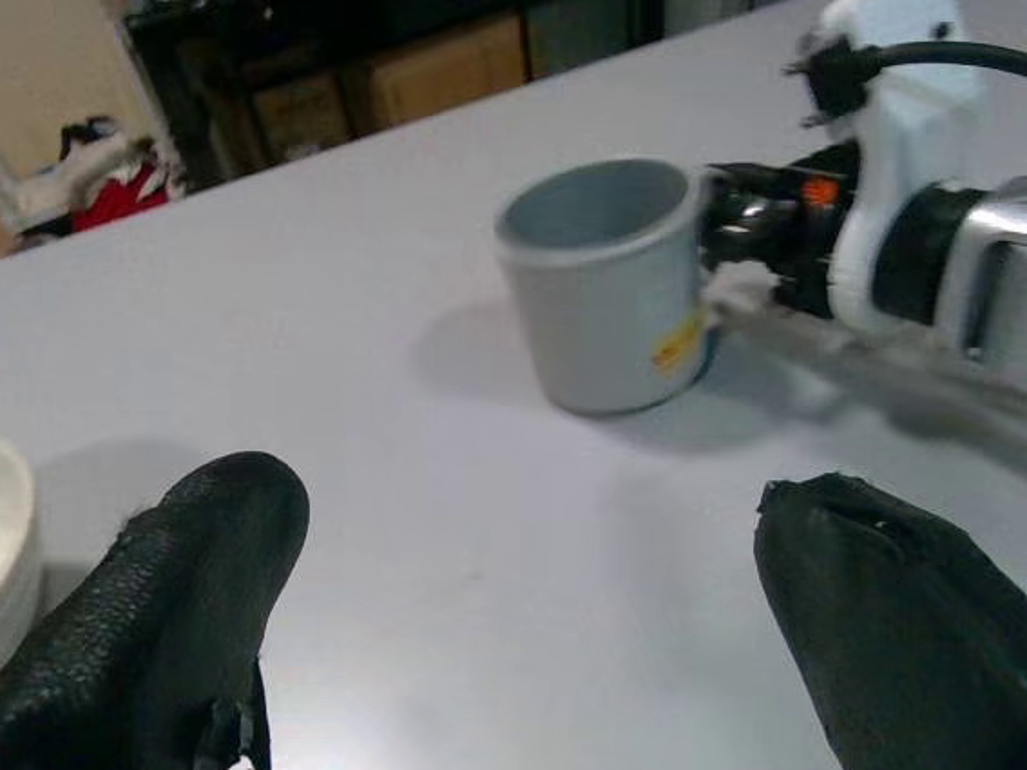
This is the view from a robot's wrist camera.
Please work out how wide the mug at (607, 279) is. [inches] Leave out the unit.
2.9

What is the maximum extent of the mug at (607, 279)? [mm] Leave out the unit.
103

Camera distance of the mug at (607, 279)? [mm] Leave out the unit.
258

